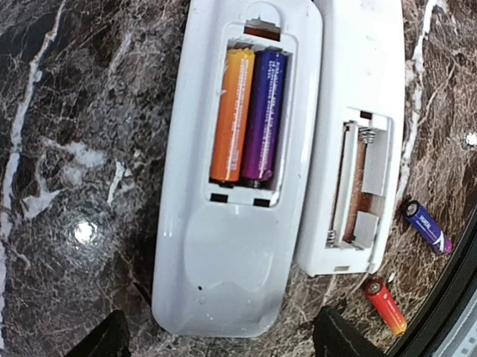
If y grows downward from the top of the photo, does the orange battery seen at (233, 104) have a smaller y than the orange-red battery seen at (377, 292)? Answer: Yes
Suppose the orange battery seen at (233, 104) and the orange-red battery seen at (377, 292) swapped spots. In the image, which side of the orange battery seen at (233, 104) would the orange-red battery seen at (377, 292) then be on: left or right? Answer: Left
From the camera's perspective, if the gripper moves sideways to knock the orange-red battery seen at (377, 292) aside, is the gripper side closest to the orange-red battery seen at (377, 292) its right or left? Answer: Right
